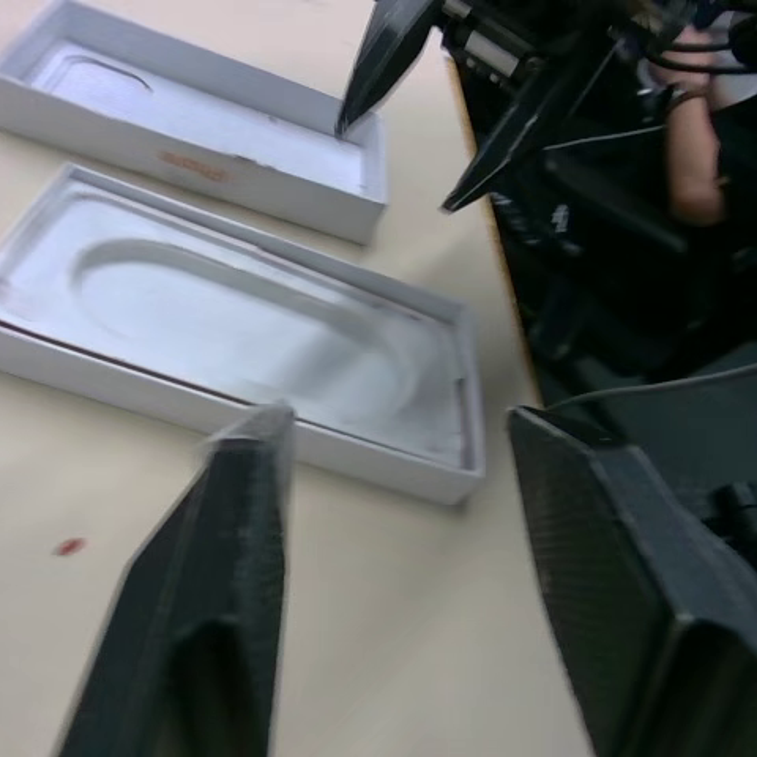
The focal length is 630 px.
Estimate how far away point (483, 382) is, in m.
0.277
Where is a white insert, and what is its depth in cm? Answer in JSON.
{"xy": [224, 309], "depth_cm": 24.6}
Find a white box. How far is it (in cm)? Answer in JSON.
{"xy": [145, 388], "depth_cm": 19.9}
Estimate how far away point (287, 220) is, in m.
0.298
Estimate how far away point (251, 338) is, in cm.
24.2
